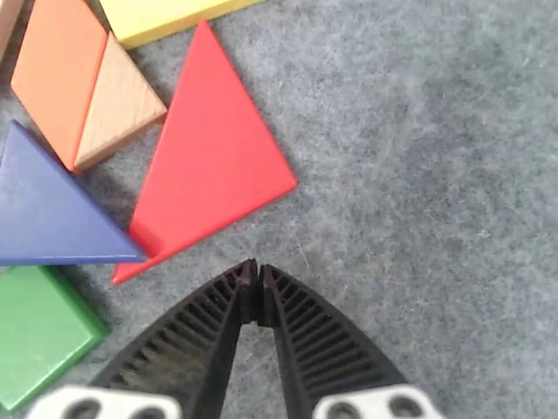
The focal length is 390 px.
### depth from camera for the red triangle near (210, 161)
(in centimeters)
14

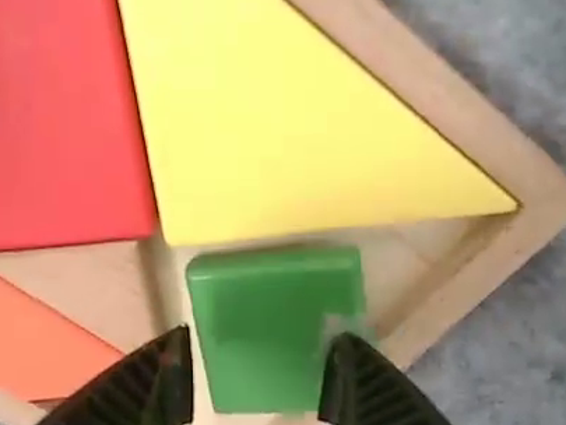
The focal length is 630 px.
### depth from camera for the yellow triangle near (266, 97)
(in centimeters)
12

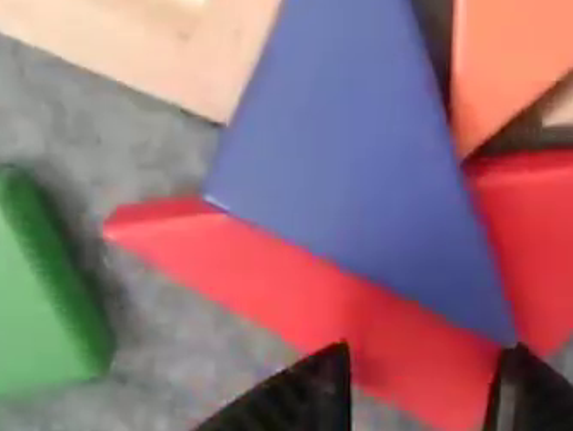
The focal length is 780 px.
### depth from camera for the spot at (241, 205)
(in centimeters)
12

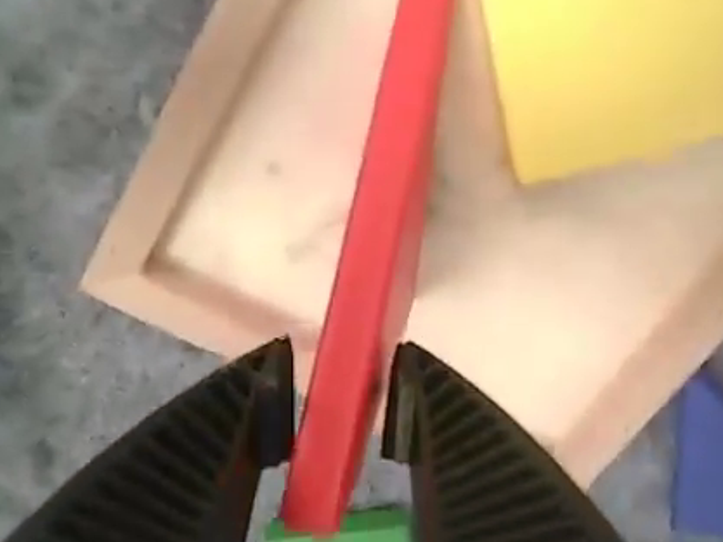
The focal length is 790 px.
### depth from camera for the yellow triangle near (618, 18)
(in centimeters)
14

